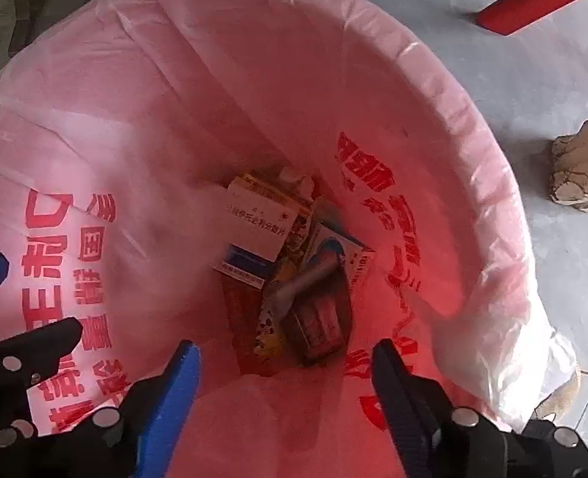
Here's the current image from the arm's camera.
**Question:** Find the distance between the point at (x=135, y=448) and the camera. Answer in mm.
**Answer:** It's roughly 64 mm from the lens.

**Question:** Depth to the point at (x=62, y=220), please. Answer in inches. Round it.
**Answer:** Roughly 8 in.

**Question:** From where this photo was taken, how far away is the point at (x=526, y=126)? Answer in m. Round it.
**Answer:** I'd estimate 0.32 m.

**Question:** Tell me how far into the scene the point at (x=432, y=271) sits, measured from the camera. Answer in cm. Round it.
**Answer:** About 13 cm.

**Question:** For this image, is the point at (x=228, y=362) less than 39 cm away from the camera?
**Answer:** yes

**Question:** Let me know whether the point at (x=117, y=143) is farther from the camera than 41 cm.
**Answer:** no

